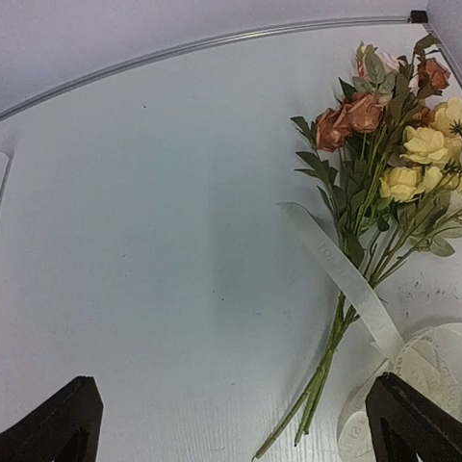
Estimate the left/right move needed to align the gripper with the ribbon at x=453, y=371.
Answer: right by 21.9 centimetres
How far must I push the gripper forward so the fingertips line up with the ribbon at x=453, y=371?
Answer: 11.1 centimetres
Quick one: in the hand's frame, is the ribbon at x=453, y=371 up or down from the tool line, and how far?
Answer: down by 15.5 centimetres
